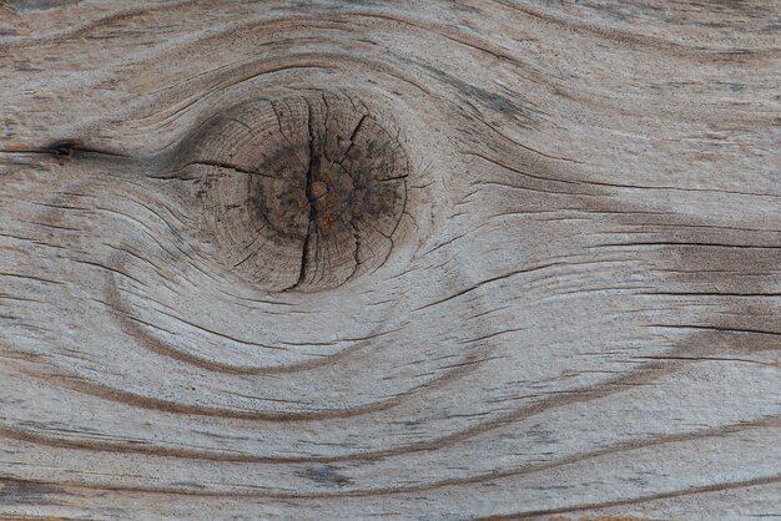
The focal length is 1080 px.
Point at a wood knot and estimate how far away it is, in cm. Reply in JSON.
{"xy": [300, 191], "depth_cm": 17.4}
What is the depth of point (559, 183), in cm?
17.9
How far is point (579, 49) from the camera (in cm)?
17.7
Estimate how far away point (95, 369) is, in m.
0.179
